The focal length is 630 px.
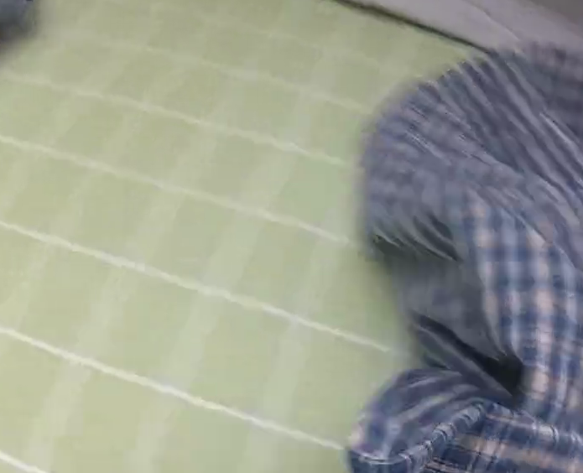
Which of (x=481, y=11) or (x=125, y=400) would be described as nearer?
(x=125, y=400)

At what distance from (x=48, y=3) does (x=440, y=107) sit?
10.35 inches

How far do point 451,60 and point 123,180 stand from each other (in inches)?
8.76

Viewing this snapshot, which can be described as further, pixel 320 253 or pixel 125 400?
pixel 320 253

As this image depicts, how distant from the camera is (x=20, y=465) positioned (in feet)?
0.653

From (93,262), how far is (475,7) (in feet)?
0.978

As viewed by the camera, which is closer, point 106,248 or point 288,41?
point 106,248

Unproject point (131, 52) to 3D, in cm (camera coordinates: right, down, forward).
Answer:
(-9.4, -10.8, 34.5)

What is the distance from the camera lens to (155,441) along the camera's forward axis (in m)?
0.212

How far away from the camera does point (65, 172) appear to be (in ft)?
0.932

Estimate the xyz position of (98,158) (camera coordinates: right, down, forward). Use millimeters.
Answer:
(-93, -40, 292)

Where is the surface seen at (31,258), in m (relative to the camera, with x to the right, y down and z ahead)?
(-0.112, 0.006, 0.252)

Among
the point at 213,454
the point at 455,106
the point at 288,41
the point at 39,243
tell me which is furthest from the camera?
the point at 288,41

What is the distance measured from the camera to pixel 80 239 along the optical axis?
0.262 m

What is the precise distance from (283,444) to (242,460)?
1.7 centimetres

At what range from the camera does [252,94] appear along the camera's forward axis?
33.4cm

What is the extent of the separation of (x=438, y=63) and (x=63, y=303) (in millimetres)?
268

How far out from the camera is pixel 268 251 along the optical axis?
27.0cm

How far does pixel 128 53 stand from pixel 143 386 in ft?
0.674

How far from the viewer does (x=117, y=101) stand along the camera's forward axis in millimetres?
318

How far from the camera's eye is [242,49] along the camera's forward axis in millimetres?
359

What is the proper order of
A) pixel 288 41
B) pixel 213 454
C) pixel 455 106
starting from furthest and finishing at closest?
pixel 288 41 → pixel 455 106 → pixel 213 454

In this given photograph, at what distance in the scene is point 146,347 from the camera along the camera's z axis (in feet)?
0.768
